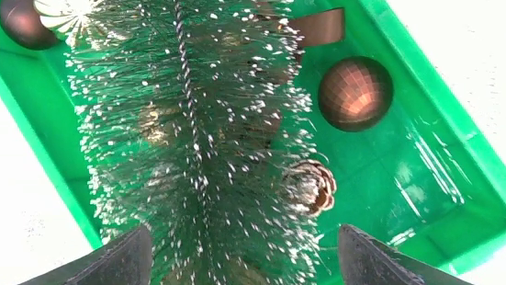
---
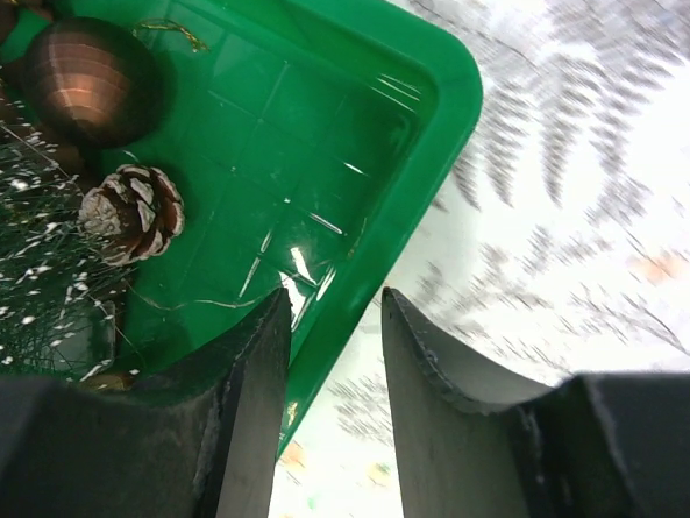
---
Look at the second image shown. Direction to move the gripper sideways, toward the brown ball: left.
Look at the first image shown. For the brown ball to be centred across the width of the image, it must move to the left.
